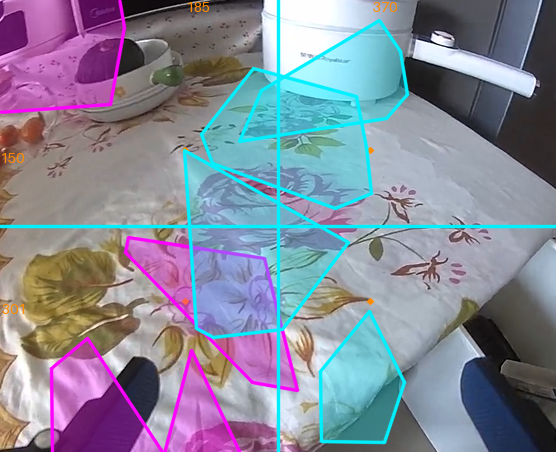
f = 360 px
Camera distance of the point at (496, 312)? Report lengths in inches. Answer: 18.9 inches
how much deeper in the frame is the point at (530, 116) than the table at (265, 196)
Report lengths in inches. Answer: 7.0 inches
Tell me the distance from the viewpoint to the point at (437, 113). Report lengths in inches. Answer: 19.3 inches
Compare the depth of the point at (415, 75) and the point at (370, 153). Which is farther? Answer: the point at (415, 75)
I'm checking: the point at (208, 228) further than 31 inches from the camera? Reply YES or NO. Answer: NO
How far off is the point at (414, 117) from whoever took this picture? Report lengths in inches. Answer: 18.7 inches
